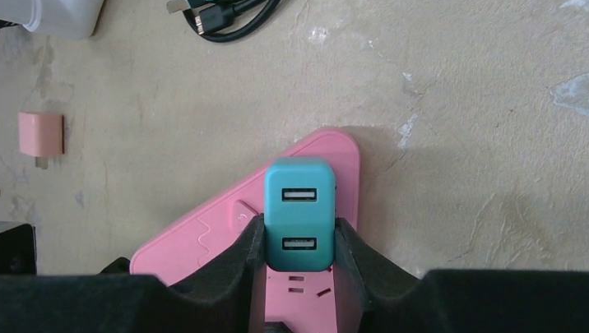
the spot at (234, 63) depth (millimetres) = 242
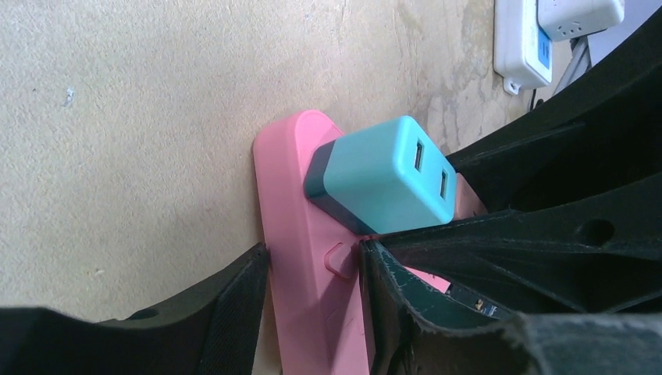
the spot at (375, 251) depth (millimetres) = 131
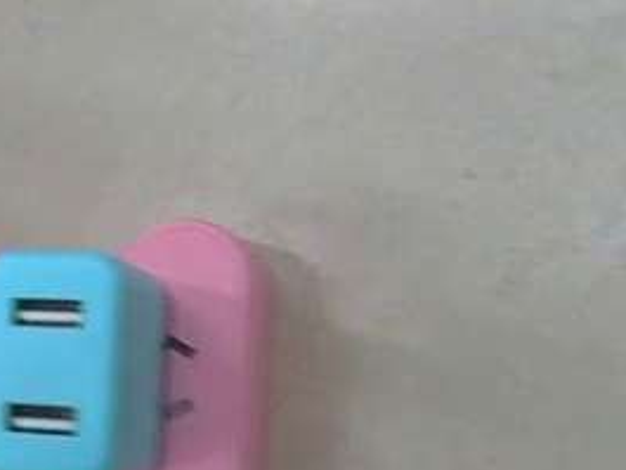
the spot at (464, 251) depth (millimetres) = 230
